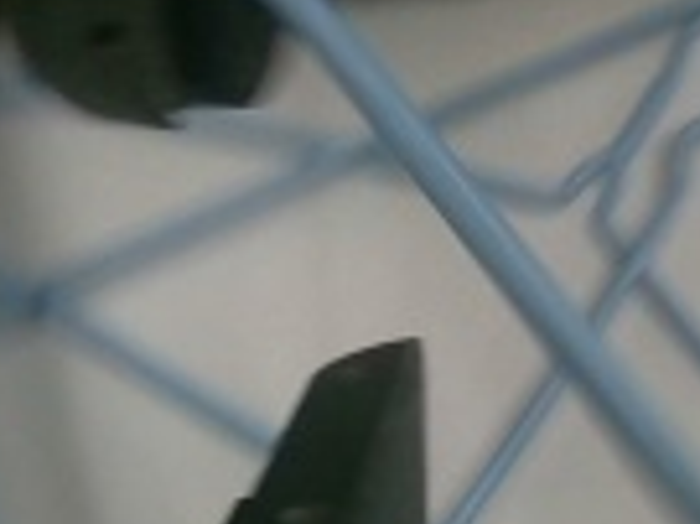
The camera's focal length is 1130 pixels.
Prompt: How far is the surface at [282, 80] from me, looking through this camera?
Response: approximately 293 millimetres

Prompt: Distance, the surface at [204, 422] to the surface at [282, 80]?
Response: approximately 95 millimetres

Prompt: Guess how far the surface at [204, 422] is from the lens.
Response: approximately 240 millimetres

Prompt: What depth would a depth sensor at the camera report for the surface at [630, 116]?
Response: approximately 292 millimetres

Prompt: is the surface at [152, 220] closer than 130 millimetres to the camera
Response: no

